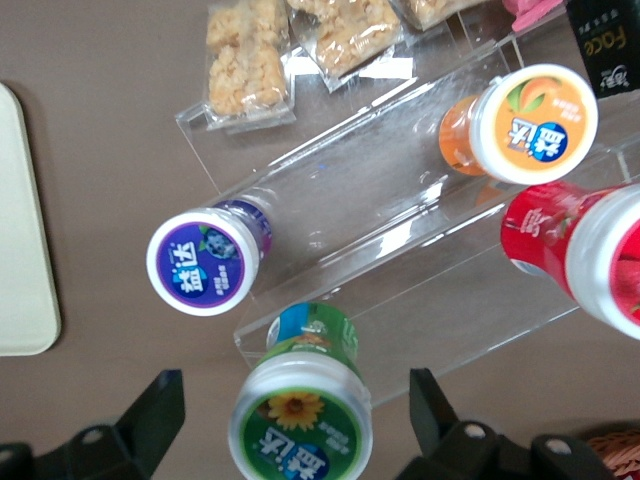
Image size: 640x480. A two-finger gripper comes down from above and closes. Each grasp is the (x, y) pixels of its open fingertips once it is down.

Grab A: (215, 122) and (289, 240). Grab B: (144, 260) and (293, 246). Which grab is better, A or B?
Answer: B

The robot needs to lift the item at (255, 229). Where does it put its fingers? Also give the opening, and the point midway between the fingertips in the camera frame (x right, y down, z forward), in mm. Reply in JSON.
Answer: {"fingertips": [[179, 197], [254, 308]], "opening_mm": 77, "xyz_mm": [-62, 8, 224]}

